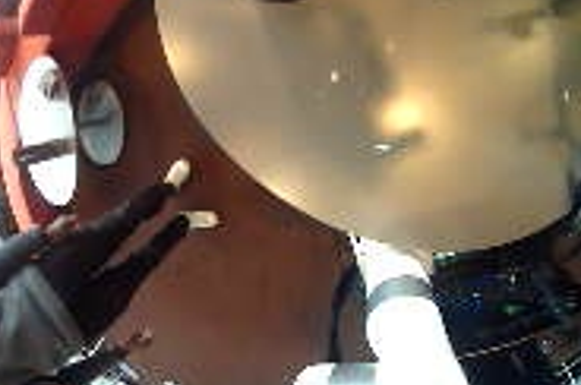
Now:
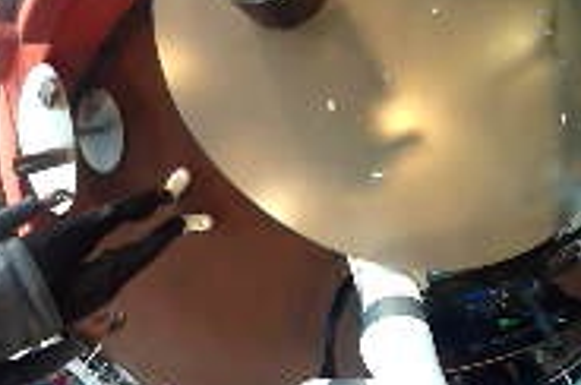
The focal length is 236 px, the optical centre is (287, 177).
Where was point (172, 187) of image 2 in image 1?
[172, 179]
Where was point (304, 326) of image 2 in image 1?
[305, 320]
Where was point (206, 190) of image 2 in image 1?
[206, 183]
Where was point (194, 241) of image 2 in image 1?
[197, 238]
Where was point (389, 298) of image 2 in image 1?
[395, 279]
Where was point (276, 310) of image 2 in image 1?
[277, 304]
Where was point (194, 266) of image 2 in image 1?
[194, 259]
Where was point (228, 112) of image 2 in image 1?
[229, 87]
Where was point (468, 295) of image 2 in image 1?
[474, 281]
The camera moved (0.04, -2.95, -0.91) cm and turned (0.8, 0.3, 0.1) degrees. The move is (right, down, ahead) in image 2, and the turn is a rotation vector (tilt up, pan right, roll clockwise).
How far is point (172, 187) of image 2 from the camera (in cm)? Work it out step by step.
In image 1: (172, 179)
Lens distortion: too large to triangulate
Depth ≈ 123.3 cm
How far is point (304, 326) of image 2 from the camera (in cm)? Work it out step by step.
In image 1: (305, 320)
Lens distortion: too large to triangulate
Depth ≈ 136.6 cm
